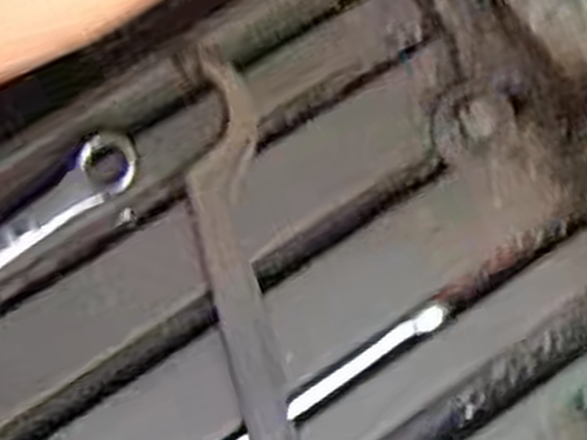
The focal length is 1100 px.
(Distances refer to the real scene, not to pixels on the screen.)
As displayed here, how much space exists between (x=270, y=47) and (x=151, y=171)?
9.4 cm

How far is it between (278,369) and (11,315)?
0.135 m

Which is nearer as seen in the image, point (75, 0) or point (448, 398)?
point (75, 0)

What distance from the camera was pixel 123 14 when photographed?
46.5cm

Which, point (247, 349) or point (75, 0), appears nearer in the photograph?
point (75, 0)

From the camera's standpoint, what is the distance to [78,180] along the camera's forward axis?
55.0 centimetres

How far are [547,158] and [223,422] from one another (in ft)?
0.679

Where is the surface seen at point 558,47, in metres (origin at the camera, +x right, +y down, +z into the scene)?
(0.123, -0.080, 0.511)

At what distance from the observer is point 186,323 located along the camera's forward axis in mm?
547

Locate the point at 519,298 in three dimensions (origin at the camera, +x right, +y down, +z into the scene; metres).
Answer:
(0.111, 0.038, 0.540)

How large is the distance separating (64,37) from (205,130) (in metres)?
0.123

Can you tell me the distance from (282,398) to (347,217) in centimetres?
9.7

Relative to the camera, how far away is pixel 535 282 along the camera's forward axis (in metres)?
0.541

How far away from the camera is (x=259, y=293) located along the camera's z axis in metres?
0.548

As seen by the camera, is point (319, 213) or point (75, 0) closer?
point (75, 0)

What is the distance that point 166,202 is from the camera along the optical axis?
56.2 cm

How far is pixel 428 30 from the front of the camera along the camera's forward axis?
0.581 metres

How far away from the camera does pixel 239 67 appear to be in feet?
1.910

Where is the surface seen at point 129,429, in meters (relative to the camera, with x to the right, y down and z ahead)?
(-0.079, 0.101, 0.535)

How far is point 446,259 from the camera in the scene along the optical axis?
550 millimetres

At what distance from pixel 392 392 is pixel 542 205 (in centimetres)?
12.0
